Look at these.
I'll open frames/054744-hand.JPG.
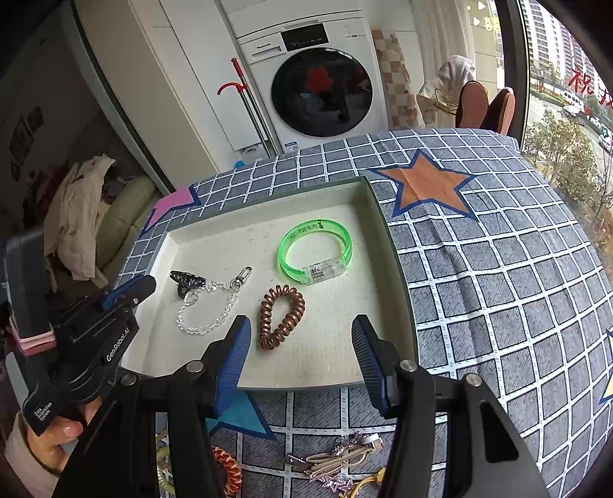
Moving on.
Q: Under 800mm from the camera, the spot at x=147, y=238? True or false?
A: true
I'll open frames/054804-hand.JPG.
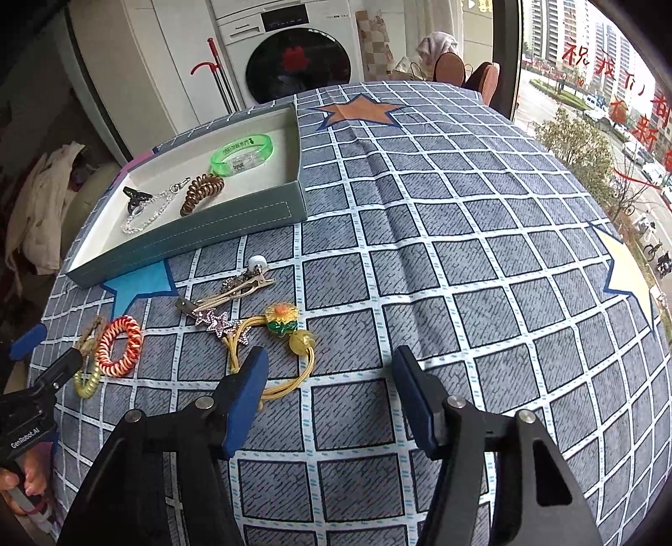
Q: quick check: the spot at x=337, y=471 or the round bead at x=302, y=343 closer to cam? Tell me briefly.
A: The spot at x=337, y=471 is closer to the camera.
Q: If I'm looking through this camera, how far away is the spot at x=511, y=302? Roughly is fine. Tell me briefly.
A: Depth: 127mm.
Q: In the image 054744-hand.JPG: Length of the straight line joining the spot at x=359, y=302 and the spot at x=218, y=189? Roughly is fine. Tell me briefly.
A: Roughly 330mm in a straight line.
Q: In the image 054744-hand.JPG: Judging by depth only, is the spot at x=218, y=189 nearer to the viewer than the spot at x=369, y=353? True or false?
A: false
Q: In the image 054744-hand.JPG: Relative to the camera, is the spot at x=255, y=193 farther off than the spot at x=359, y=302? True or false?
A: true
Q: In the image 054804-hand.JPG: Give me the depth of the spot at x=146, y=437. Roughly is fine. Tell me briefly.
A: 54mm, roughly.
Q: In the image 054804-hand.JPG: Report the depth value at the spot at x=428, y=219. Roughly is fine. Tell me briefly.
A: The depth is 170mm.
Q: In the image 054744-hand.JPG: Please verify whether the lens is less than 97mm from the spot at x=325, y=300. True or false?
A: false
